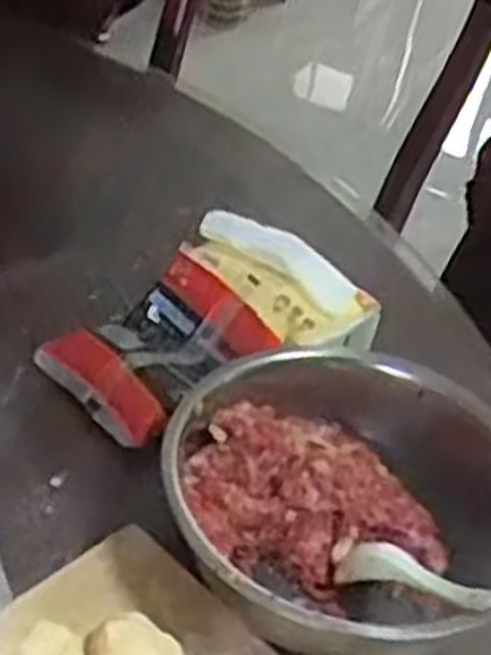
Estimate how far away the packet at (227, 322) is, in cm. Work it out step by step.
Edge pixels: (101, 429), (321, 255)
True size ~ 20.3 cm
Size in the image = sqrt((321 - 101)**2 + (429 - 255)**2) = 280 px
Focal length ~ 1100 px
Depth = focal length * true size / size in the image = 1100 * 20.3 / 280 = 79.8 cm
